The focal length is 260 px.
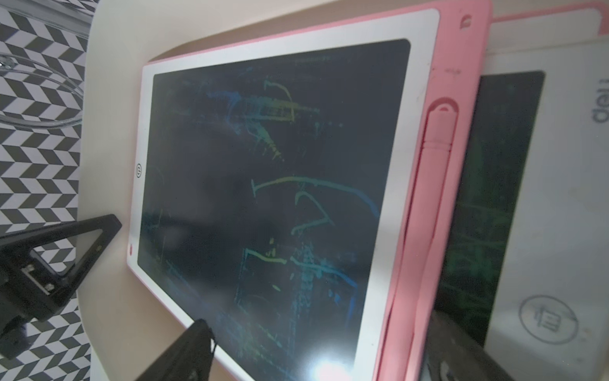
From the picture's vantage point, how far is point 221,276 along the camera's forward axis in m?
0.154

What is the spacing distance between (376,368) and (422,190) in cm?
6.0

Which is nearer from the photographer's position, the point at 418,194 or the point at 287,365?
the point at 418,194

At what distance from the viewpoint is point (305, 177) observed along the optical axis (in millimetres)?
118

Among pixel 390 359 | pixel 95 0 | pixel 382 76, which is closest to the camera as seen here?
pixel 390 359

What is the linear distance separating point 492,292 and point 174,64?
0.215 m

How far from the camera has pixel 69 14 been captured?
42.6cm

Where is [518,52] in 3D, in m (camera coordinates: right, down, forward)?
(0.064, -0.039, 0.079)

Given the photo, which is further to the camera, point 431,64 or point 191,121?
point 191,121

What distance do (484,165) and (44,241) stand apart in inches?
12.34

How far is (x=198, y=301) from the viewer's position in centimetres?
16.9

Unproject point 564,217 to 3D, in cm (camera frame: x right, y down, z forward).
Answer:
(6.9, 0.6, 7.3)

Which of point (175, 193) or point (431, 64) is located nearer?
point (431, 64)

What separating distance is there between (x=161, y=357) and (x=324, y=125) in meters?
0.095

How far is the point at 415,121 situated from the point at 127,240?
0.276 meters

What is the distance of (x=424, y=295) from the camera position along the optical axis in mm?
86

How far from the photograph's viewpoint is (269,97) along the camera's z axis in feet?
0.429

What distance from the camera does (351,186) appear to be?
0.104 m

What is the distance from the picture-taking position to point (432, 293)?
0.277 ft

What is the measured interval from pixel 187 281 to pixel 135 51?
181 mm

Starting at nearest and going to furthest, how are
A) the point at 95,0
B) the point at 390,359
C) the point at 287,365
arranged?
the point at 390,359 < the point at 287,365 < the point at 95,0

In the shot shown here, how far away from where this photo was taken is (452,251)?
86mm

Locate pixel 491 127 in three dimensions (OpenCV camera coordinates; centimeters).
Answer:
(5.7, -1.8, 8.2)
